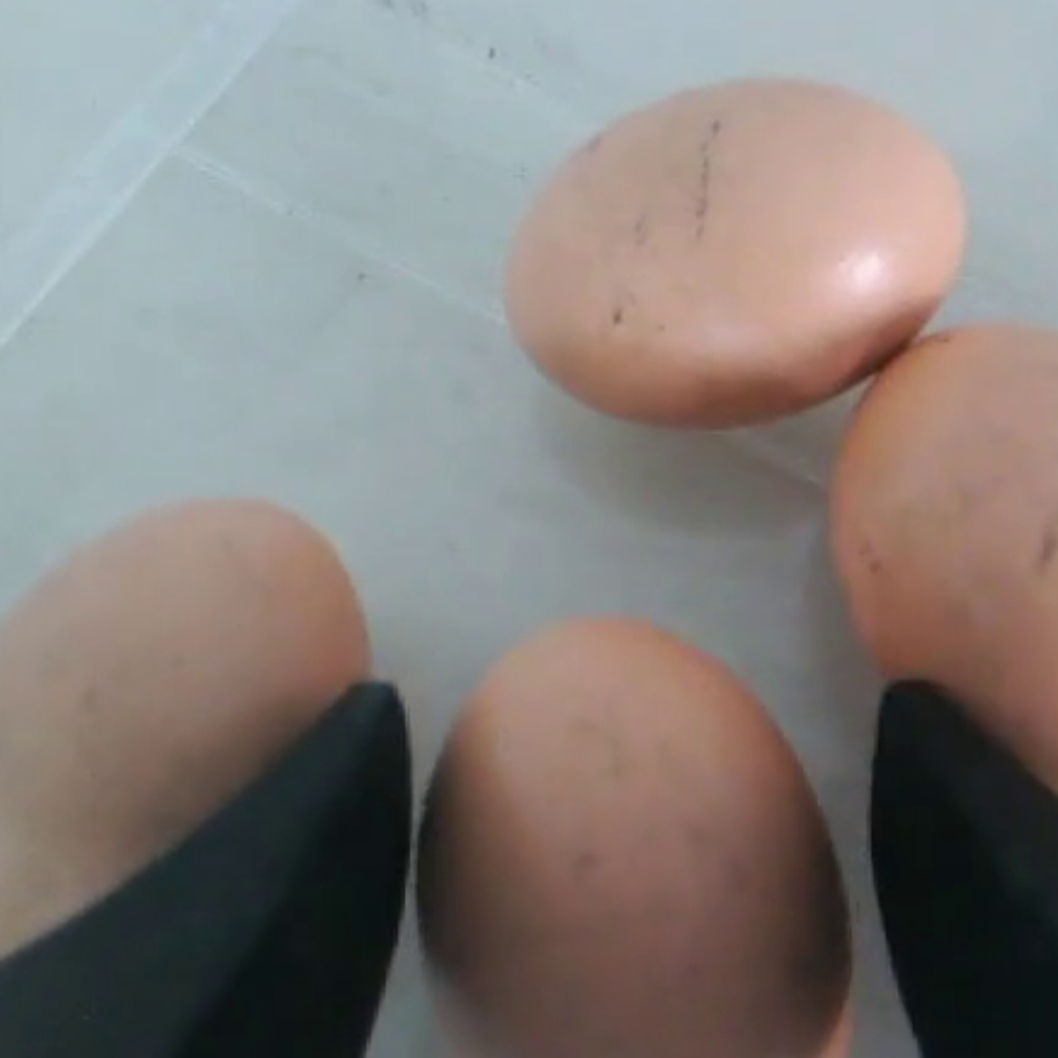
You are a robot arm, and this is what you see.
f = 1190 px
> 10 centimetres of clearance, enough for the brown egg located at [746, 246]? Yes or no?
yes
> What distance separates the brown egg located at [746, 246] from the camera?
0.131 metres
